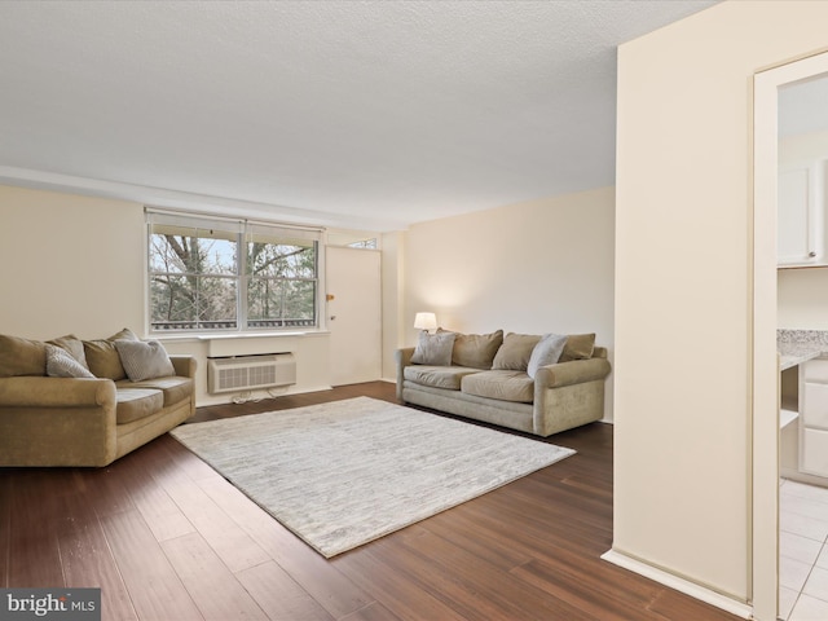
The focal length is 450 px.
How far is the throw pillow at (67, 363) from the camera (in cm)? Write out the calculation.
Endpoints: (46, 374), (94, 376)
True span ≈ 35.9 cm
Span in the image = sqrt((94 - 46)^2 + (376 - 374)^2) = 48 px
Depth = focal length * true span / span in the image = 450 * 35.9 / 48 = 336.6 cm
